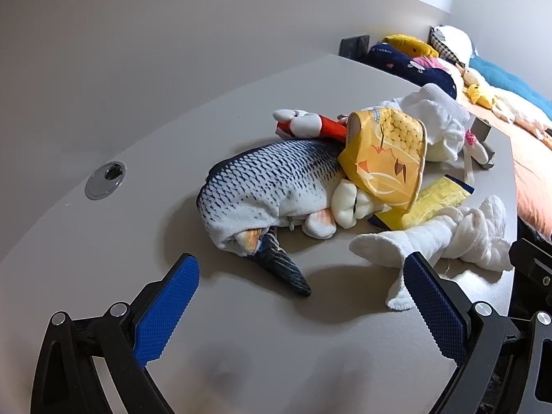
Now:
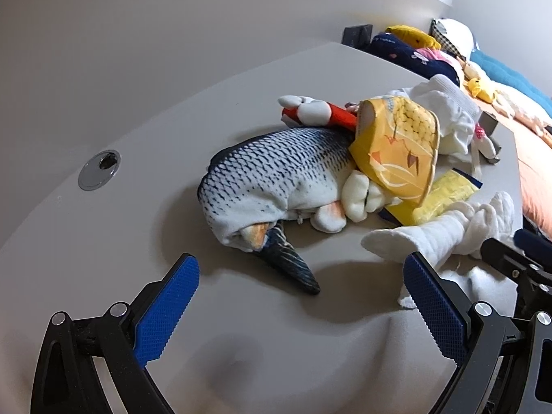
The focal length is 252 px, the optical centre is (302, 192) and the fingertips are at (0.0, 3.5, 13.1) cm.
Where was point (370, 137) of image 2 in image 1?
[357, 147]
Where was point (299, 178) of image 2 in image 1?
[289, 187]
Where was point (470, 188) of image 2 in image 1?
[461, 193]
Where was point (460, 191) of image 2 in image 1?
[451, 197]
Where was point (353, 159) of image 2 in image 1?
[342, 168]
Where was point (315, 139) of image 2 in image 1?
[306, 151]
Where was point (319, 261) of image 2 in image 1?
[311, 265]
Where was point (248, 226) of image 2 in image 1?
[242, 232]
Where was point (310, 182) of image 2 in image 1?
[300, 191]
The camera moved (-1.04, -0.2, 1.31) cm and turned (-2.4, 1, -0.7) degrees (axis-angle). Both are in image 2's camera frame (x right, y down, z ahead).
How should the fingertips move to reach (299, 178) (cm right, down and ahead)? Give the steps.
Match in image 1: (289, 187)
Lens distortion: small
Corrected for the turn = (289, 187) rotated by (2.4, -1, 0.7) degrees = (285, 176)
Parallax in x = 285 - 299 = -14 px
Pixels from centre = 285 - 302 = -17 px
Depth = (focal length * move right - pixels from centre * move ahead) / parallax = (252 * (-1.04) - (-17) * 1.31) / (-14) = (-262.08 - (-22.27)) / (-14) = -239.81 / (-14) = 17.1 cm
Right of the camera = (x - centre x) * depth / focal length = (299 - 302) * 17.1 / 252 = -0.2 cm
Down from the camera = (y - centre y) * depth / focal length = (178 - 192) * 17.1 / 252 = -1.0 cm
From the fingertips = (right, down, depth) - fingertips = (-0.2, -1.0, 17.1) - (0.0, 3.5, 13.1) = (-0.2, -4.5, 4.0) cm
Between the fingers? no
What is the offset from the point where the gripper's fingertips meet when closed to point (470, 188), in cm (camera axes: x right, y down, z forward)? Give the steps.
Match in image 1: (461, 193)
Lens distortion: too large to triangulate
Estimated depth ≈ 24.9 cm
Right of the camera ≈ 19.7 cm
Down from the camera ≈ -0.5 cm
From the fingertips = (right, down, depth) - fingertips = (19.7, -0.5, 24.9) - (0.0, 3.5, 13.1) = (19.7, -4.0, 11.8) cm
Between the fingers? no
